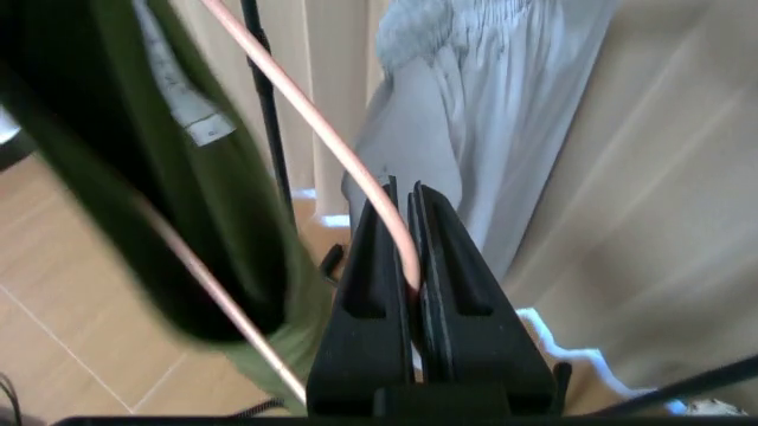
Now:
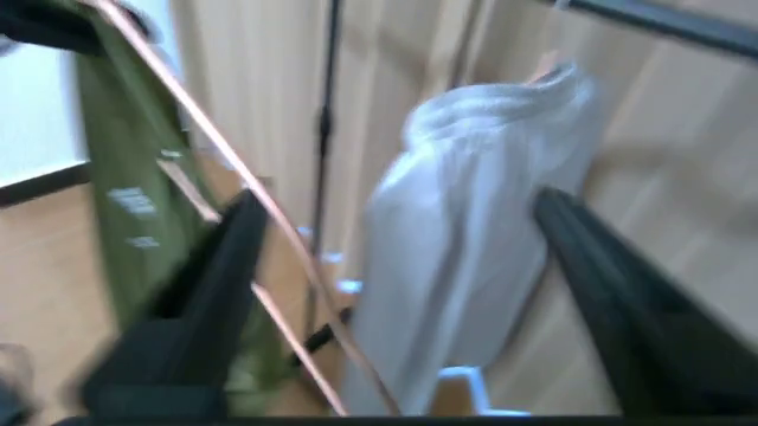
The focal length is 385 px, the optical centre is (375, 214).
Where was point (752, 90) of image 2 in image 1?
out of view
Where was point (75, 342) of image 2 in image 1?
[53, 354]
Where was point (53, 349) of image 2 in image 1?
[32, 367]
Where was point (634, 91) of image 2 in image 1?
out of view
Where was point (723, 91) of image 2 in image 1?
out of view
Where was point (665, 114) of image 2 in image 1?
out of view
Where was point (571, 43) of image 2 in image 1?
out of view
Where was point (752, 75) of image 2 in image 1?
out of view
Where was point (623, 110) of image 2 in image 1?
out of view
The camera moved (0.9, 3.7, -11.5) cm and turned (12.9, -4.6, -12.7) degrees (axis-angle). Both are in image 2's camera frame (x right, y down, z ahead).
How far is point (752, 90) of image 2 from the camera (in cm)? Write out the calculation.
In image 1: out of view, so can't triangulate
Depth by eye ≈ 41.5 cm
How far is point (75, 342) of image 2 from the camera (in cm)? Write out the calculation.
In image 1: (53, 354)
Lens distortion: small
With the camera's turn undone = (53, 354) rotated by (-12.9, 4.6, 12.7) degrees = (45, 371)
Disparity in x = 45 - 75 = -30 px
Pixels from centre = 45 - 375 = -330 px
Depth = (focal length * move right - pixels from centre * move ahead) / disparity = (385 * 0.9 - (-330) * (-11.5)) / (-30) = (346.5 - 3795) / (-30) = -3448.5 / (-30) = 115.0 cm
